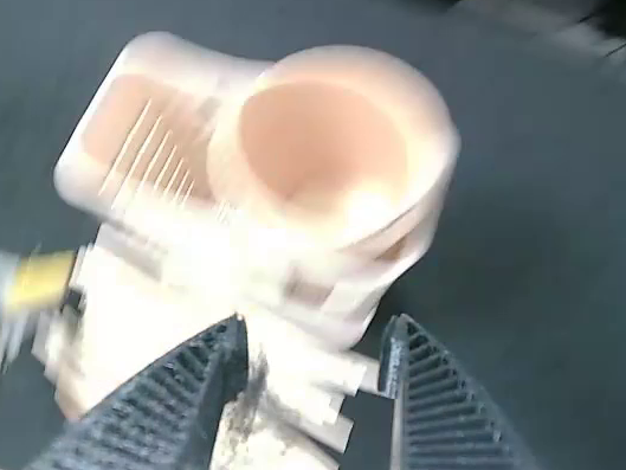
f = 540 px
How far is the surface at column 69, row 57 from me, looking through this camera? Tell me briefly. About 38.7 centimeters.
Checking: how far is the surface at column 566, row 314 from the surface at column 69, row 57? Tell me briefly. roughly 38.3 centimeters
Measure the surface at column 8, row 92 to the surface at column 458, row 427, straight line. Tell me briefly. Straight line: 40.0 centimeters.
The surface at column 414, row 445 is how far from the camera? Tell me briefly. 8.8 centimeters, roughly.
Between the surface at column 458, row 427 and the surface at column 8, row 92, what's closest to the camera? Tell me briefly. The surface at column 458, row 427.
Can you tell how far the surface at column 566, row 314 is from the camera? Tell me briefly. Roughly 34.4 centimeters.
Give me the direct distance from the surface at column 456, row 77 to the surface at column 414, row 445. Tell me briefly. approx 33.5 centimeters
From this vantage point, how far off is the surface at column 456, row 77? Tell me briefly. Close to 38.0 centimeters.
